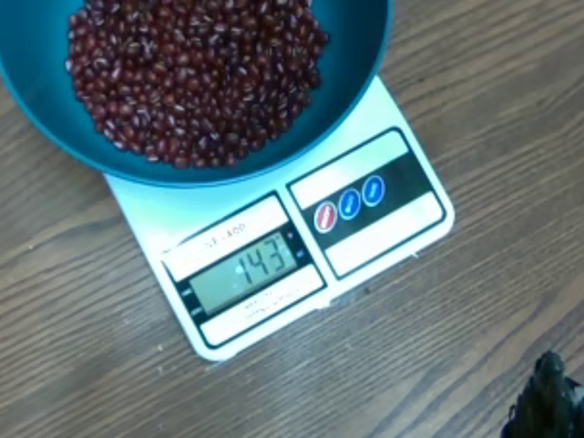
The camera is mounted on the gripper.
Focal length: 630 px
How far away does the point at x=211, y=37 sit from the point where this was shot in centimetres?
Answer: 29.8
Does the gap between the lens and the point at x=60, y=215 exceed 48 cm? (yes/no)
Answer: No.
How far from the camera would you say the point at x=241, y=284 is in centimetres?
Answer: 31.9
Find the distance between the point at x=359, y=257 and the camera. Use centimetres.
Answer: 33.0
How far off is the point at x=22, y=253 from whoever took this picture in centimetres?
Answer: 32.5
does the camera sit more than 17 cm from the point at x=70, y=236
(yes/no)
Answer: Yes.
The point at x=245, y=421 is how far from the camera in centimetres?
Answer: 32.5
